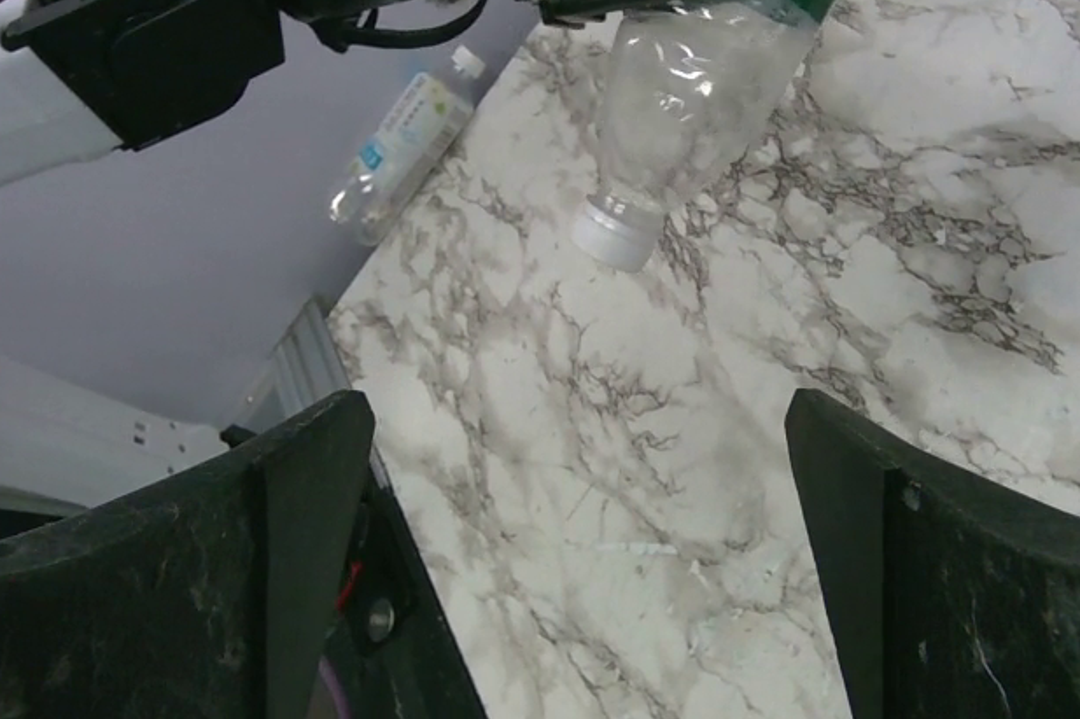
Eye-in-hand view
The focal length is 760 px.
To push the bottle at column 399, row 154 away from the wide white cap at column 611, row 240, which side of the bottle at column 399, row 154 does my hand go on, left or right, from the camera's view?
Right
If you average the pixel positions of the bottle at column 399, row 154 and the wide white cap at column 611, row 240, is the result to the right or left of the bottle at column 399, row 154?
Right
